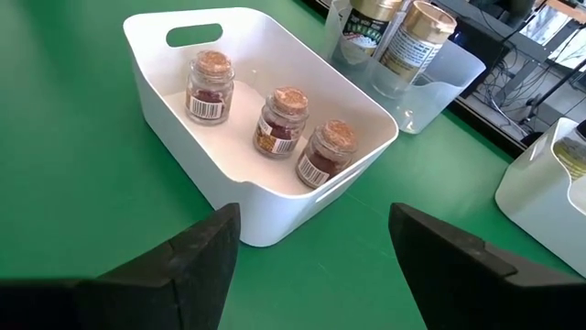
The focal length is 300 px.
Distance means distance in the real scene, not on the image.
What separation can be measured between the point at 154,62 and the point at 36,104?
0.343 feet

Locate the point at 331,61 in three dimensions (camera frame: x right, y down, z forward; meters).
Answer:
(0.055, -0.141, 0.405)

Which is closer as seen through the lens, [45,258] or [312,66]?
[45,258]

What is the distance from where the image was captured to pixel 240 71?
0.328m

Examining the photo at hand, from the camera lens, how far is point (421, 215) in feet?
0.305

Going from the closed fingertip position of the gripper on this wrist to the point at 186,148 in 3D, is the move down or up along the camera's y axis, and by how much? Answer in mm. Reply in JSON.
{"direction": "up", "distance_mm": 31}

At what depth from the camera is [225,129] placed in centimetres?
28.6

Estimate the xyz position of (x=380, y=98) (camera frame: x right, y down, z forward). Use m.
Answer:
(0.113, -0.085, 0.380)

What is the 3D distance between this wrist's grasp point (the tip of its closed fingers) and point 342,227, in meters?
0.156

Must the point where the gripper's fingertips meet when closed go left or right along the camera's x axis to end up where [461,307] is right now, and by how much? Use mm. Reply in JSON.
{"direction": "right", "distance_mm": 33}

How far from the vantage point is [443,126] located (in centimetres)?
42.0

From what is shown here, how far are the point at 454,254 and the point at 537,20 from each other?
3.689 meters

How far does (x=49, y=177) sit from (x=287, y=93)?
0.187 m

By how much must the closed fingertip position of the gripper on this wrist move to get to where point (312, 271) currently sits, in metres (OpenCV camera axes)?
(0.005, 0.061, 0.114)

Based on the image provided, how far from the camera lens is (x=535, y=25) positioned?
2720 mm

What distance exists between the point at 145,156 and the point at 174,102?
0.067 m

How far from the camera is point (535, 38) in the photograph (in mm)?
2689

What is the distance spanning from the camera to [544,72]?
2767 mm

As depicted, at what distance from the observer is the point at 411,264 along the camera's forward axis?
9.9 centimetres

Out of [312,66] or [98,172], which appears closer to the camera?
[98,172]

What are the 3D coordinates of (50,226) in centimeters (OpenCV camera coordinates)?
(-15.6, 4.0, 19.1)

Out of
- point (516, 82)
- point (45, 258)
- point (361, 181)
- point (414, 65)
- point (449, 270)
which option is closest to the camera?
point (449, 270)

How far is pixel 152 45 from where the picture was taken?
24.2cm

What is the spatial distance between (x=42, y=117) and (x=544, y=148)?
0.482m

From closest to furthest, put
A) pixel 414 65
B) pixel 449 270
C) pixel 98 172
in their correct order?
pixel 449 270, pixel 98 172, pixel 414 65

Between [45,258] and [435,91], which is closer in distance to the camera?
[45,258]

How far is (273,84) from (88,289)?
295 mm
